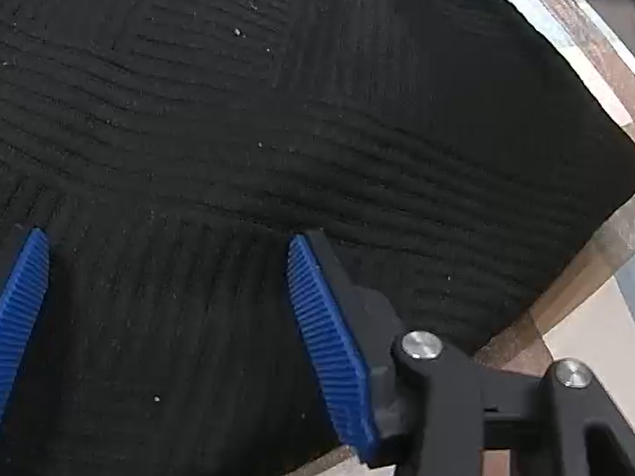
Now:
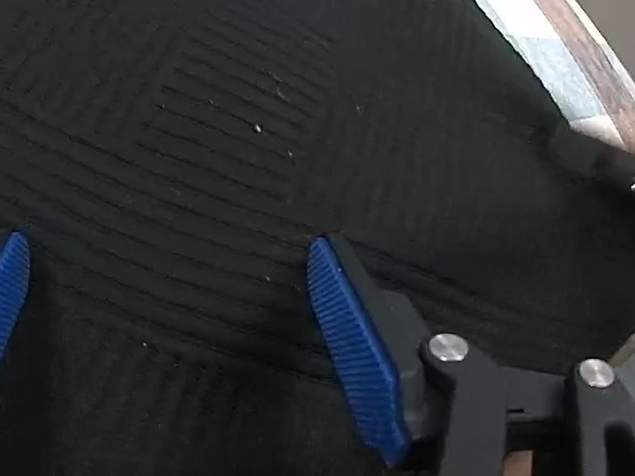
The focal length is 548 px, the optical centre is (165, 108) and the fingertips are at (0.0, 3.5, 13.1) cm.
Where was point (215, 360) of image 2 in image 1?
[221, 224]
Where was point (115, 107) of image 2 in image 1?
[111, 24]
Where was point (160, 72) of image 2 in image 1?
out of view
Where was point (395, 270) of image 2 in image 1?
[378, 132]
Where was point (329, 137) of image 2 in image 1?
[302, 36]
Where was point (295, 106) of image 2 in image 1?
[268, 15]
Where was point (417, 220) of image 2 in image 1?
[391, 91]
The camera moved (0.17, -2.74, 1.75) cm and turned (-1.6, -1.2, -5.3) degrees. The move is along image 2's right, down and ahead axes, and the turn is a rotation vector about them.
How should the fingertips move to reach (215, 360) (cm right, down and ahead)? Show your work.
In image 1: (221, 224)
Lens distortion: too large to triangulate
Depth by eye ≈ 11.3 cm
Right of the camera ≈ 1.1 cm
Down from the camera ≈ 5.7 cm
Offset = (right, down, depth) - fingertips = (1.1, 5.7, 11.3) - (0.0, 3.5, 13.1) = (1.1, 2.2, -1.8) cm
Between the fingers? maybe
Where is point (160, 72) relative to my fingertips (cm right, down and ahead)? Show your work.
In image 1: out of view, so can't triangulate
Depth by eye ≈ 16.0 cm
Right of the camera = (x - centre x) * depth / focal length = (160 - 165) * 16.0 / 548 = -0.1 cm
Down from the camera = (y - centre y) * depth / focal length = (72 - 108) * 16.0 / 548 = -1.1 cm
Offset = (right, down, depth) - fingertips = (-0.1, -1.1, 16.0) - (0.0, 3.5, 13.1) = (-0.1, -4.6, 2.9) cm
Between the fingers? no
